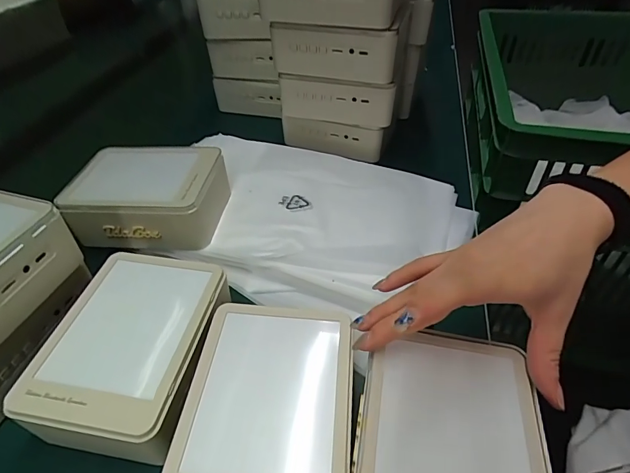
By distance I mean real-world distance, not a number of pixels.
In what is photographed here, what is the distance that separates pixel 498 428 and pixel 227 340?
0.607ft

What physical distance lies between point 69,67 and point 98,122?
16.5cm

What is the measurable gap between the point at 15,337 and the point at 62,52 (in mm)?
1019

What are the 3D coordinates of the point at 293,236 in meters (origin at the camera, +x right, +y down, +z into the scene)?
(-0.021, 0.000, 0.406)

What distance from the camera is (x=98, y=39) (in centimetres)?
106.7

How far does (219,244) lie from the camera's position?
0.396 meters

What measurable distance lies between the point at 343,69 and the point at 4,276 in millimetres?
363

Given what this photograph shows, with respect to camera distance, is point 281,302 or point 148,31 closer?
point 281,302

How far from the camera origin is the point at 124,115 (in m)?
1.203

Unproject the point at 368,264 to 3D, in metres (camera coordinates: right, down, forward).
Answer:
(0.050, 0.026, 0.379)

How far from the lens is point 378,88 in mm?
449

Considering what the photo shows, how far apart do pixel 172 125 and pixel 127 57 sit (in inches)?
8.79

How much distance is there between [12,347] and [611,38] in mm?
949

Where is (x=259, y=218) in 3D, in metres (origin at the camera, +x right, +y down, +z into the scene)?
(-0.060, -0.020, 0.430)

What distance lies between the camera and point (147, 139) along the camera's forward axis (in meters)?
1.274

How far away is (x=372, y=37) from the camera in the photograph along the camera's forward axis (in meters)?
0.405

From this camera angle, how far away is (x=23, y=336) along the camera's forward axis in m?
0.300

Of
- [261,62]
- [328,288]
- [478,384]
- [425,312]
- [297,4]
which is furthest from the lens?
[261,62]

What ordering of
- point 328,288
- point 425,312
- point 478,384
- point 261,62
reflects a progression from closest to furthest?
point 425,312 → point 478,384 → point 328,288 → point 261,62

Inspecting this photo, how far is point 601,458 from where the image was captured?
34.1 centimetres

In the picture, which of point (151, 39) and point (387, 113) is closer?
point (387, 113)

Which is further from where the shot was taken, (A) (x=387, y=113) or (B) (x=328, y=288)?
(A) (x=387, y=113)

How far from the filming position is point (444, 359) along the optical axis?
271 mm
